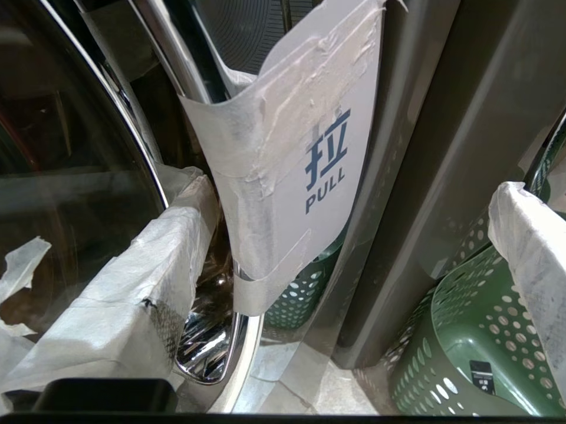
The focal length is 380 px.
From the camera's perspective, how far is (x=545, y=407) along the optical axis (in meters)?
0.550

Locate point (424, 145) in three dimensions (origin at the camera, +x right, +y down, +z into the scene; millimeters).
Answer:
(93, -44, 248)

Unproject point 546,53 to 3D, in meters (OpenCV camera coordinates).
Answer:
(0.150, -0.091, 0.208)

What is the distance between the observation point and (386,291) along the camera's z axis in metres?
0.393

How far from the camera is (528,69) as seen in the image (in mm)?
212

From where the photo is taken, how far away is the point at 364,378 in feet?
1.927

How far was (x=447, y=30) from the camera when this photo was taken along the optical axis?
0.617 feet

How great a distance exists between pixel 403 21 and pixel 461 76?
2.08 inches

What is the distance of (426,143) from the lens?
9.72 inches

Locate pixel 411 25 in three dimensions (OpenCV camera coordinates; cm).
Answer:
(6.1, -8.8, 17.8)

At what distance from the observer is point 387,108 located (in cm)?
21.4

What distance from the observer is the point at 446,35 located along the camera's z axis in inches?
7.49

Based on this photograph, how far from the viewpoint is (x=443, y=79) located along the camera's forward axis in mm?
212
